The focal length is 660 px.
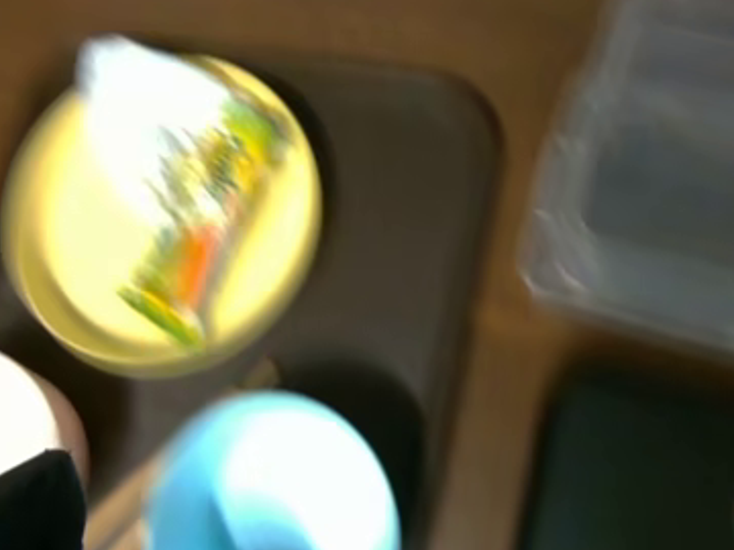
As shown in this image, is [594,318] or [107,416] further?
[107,416]

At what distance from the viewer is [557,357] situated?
34.9cm

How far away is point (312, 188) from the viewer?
387 millimetres

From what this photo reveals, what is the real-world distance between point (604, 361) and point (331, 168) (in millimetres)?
189

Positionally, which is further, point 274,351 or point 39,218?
point 39,218

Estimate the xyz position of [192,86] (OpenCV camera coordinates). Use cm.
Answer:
(-10.0, -10.9, 38.5)

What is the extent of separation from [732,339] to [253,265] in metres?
0.263

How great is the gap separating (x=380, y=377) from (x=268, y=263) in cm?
9.2

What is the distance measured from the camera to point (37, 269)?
40.0cm

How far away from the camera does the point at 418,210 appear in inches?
14.95

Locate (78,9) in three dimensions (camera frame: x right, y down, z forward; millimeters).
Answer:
(-196, -182, 455)

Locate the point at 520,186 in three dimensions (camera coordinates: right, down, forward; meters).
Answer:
(0.088, -0.051, 0.374)

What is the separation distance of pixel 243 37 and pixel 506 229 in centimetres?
21.1

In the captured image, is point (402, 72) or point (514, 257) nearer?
point (514, 257)

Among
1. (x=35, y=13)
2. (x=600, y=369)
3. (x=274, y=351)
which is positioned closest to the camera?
(x=600, y=369)

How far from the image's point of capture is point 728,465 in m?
0.322

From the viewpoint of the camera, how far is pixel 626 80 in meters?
0.377

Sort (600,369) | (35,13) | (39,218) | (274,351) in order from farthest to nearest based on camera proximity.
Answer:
(35,13) > (39,218) > (274,351) > (600,369)

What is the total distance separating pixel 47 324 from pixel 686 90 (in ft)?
1.276

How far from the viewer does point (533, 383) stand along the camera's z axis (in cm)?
34.8

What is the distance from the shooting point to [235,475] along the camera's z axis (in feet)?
1.147

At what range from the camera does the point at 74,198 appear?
16.01 inches
